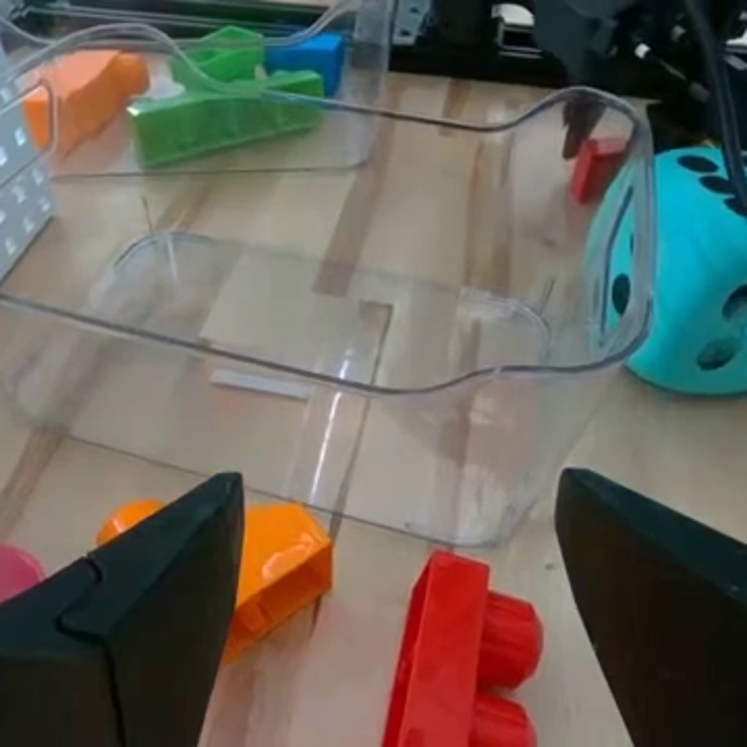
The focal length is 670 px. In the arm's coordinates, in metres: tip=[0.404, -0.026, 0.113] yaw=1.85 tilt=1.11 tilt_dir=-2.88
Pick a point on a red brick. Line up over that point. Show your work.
Red brick: pixel (463, 654)
Going straight down, the gripper lands at: (368, 738)
Error right in the image ~ 0.026 m
Error up in the image ~ 0.013 m
Image right, in the arm's axes = (cos(yaw), sin(yaw)) = (cos(1.85), sin(1.85)) = (-0.276, 0.961)
Image up, in the arm's axes = (-sin(yaw), cos(yaw)) = (-0.961, -0.276)
Move = error right * image right + error up * image up = 0.026 * (-0.276, 0.961) + 0.013 * (-0.961, -0.276) = (-0.020, 0.021) m
New position = tip + move = (0.404, -0.026) + (-0.020, 0.021) = (0.384, -0.005) m
Length of the move = sqrt((-0.020)**2 + 0.021**2) = 0.029 m
Lined up already (within 0.02 m)? 0.029 >= 0.02, so no
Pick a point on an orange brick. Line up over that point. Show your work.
Orange brick: pixel (266, 571)
Going straight down, the gripper lands at: (368, 738)
Error right in the image ~ -0.032 m
Error up in the image ~ 0.039 m
Image right, in the arm's axes = (cos(yaw), sin(yaw)) = (cos(1.85), sin(1.85)) = (-0.276, 0.961)
Image up, in the arm's axes = (-sin(yaw), cos(yaw)) = (-0.961, -0.276)
Move = error right * image right + error up * image up = -0.032 * (-0.276, 0.961) + 0.039 * (-0.961, -0.276) = (-0.029, -0.042) m
New position = tip + move = (0.404, -0.026) + (-0.029, -0.042) = (0.375, -0.068) m
Length of the move = sqrt((-0.029)**2 + (-0.042)**2) = 0.051 m
Lined up already (within 0.02 m)? 0.051 >= 0.02, so no
